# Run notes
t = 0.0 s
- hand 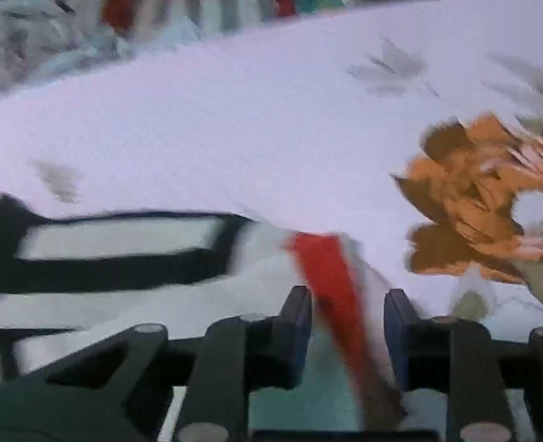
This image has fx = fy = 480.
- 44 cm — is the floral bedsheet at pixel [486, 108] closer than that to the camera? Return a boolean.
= true
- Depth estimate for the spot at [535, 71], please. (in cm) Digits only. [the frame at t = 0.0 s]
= 27
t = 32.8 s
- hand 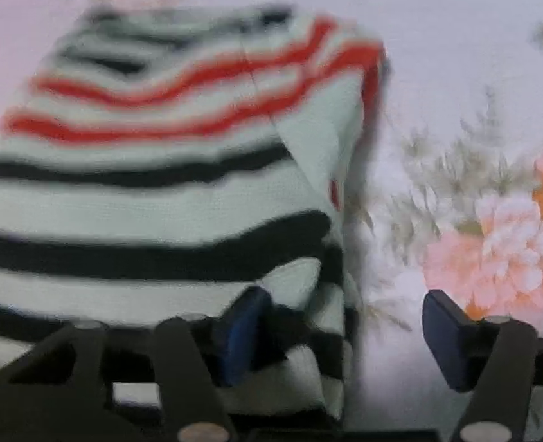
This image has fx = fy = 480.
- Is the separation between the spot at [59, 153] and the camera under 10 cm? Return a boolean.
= false
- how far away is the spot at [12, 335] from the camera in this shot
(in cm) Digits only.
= 17
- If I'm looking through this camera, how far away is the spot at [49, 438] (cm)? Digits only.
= 6
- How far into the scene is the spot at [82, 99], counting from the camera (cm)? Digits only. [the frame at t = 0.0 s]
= 35
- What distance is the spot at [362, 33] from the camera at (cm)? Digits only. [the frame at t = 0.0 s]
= 35
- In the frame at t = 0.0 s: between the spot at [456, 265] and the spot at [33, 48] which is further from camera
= spot at [33, 48]
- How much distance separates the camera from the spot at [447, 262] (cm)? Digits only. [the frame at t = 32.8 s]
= 18
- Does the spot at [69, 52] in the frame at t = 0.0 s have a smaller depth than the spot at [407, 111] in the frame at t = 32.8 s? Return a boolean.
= false
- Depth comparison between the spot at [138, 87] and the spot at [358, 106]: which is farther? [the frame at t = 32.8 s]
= spot at [138, 87]
